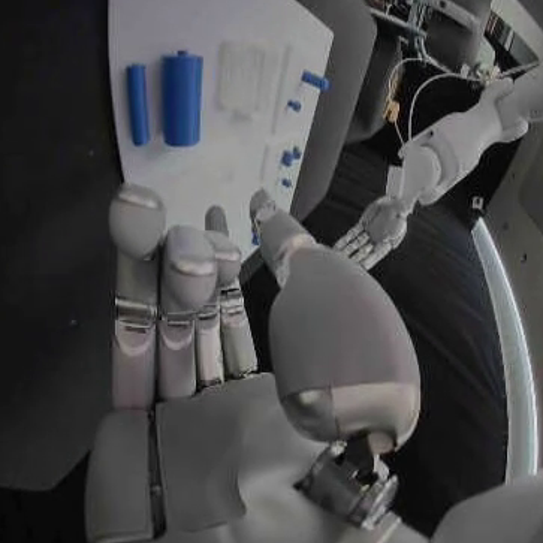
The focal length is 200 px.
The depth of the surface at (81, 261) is 133 millimetres.
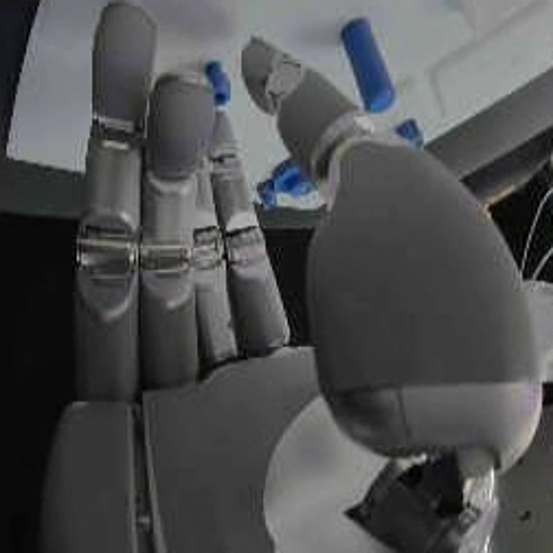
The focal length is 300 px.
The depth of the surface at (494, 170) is 1134 millimetres.
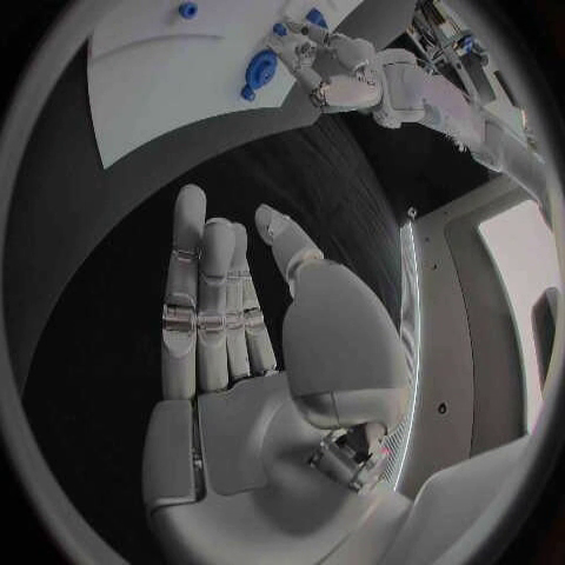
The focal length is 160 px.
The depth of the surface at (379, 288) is 1472 millimetres.
